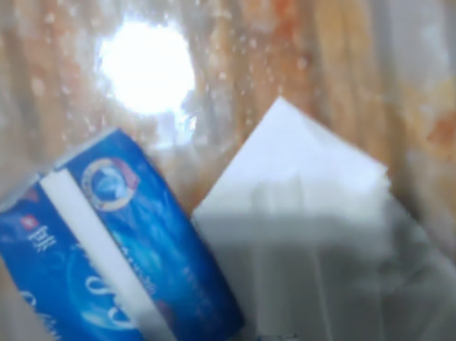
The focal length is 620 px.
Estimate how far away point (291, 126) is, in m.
0.39
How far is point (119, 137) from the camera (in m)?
0.35
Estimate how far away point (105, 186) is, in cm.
34.9
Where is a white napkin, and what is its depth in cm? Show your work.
Position in the image: (342, 278)
Edge pixels: (243, 338), (406, 214)
Span in pixels = √((406 − 243)² + (338 − 214)²) = 205 px
Physical span ≈ 13.2 cm
Distance = focal length × physical span ÷ span in pixels = 620 × 13.2 ÷ 205 = 39.9 cm
